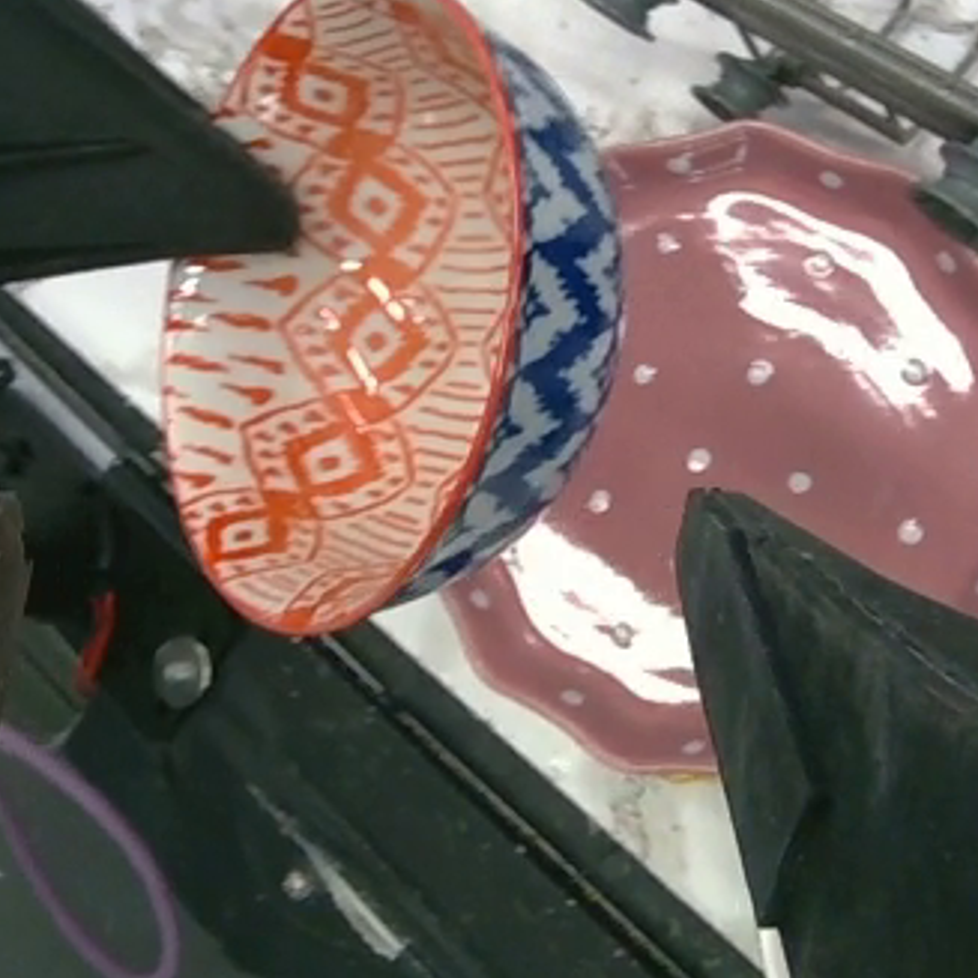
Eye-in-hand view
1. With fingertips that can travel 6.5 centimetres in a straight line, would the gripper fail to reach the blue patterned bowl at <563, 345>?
no
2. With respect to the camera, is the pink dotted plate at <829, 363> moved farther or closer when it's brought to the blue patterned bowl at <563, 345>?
closer
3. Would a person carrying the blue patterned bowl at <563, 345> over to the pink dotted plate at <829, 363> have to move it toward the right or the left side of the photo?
right
